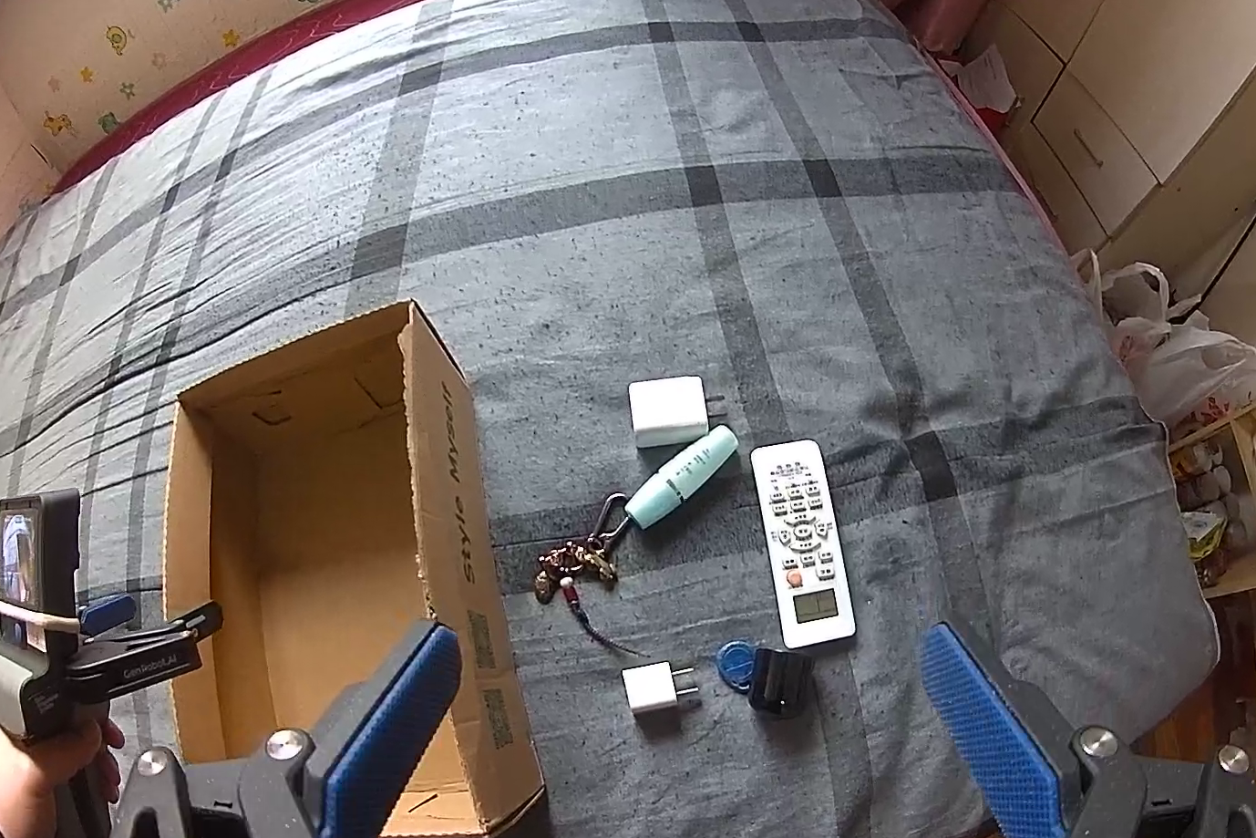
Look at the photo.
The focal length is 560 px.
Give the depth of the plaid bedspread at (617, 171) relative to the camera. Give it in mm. 471 mm.
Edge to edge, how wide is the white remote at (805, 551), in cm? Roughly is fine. 5 cm.
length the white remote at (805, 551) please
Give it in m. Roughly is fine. 0.13 m.
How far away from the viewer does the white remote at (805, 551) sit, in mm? 355 mm.
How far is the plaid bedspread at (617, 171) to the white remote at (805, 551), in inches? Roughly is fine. 15 in.
